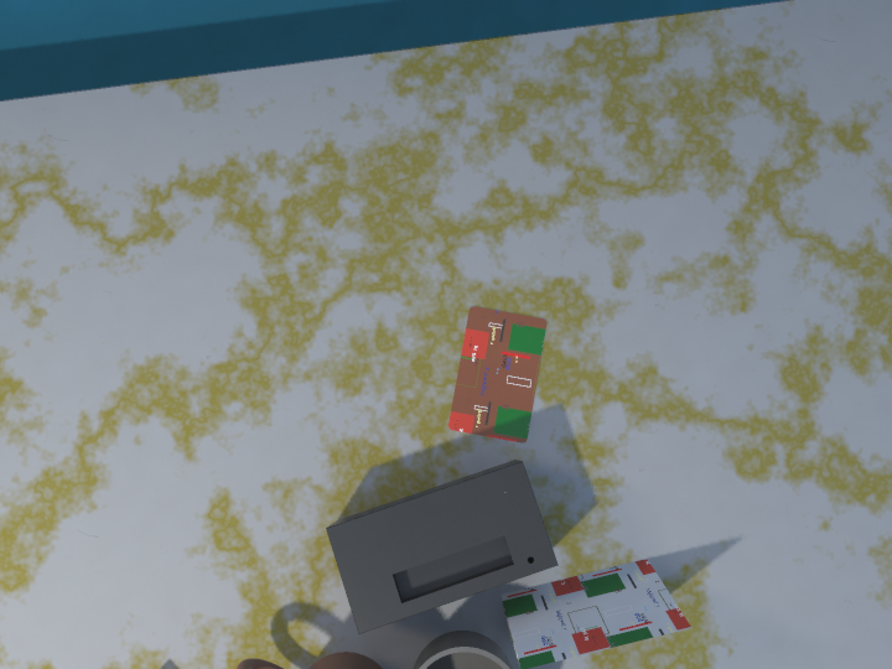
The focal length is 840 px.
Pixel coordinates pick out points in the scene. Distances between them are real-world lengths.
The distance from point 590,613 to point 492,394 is 15.2cm.
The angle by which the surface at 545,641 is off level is 69°.
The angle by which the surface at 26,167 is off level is 0°.
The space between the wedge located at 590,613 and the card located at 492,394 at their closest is 9.3cm.
